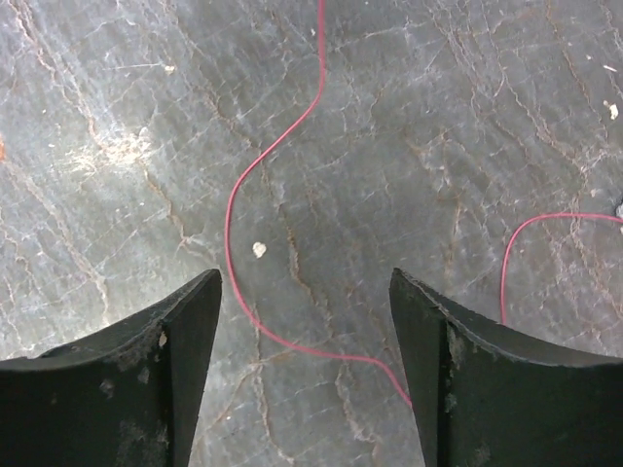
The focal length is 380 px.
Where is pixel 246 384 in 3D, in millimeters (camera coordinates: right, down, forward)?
(-31, 73, 184)

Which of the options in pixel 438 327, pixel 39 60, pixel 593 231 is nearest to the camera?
pixel 438 327

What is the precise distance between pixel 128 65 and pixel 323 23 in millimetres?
99

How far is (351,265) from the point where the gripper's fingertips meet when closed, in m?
0.046

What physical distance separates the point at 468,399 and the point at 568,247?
0.523 ft

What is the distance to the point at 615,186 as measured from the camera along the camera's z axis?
20.3 cm

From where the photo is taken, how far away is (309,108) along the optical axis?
19.0 cm

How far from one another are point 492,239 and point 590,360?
0.470ft

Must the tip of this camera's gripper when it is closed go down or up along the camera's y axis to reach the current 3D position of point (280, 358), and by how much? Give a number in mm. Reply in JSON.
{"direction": "down", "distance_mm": 43}

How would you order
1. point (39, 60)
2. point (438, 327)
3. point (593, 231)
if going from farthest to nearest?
point (593, 231) → point (39, 60) → point (438, 327)

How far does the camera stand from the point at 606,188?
20.2 centimetres

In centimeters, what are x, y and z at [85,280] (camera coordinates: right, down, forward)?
(-10.6, 2.2, 17.9)

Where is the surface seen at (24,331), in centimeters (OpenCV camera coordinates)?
(-13.3, 4.5, 17.6)

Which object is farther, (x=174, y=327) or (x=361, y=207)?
(x=361, y=207)

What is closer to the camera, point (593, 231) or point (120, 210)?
point (120, 210)

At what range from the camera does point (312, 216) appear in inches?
7.42

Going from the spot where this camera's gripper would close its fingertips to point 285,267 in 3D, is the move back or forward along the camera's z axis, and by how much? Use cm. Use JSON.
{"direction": "forward", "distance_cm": 3.7}

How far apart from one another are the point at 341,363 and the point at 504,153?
13.7 centimetres

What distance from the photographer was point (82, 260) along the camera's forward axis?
179 mm

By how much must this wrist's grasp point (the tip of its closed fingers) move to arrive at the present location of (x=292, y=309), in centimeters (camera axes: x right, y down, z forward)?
(-0.6, 1.9, 3.7)

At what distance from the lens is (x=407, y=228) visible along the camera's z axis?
0.192 metres

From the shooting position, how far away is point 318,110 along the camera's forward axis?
0.623 feet

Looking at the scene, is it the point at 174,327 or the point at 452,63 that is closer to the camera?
the point at 174,327

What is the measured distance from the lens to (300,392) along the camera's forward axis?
186 millimetres

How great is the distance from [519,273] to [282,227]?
4.92 inches

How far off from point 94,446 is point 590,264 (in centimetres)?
23.1

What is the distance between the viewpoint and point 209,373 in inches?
7.18
